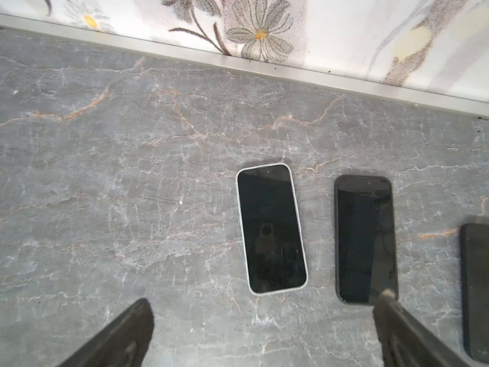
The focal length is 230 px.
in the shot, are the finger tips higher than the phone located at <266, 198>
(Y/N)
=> N
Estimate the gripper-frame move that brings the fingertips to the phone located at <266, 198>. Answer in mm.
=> right: 8 mm, then down: 62 mm, then forward: 193 mm
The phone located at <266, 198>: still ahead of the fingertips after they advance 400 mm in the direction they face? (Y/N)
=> N
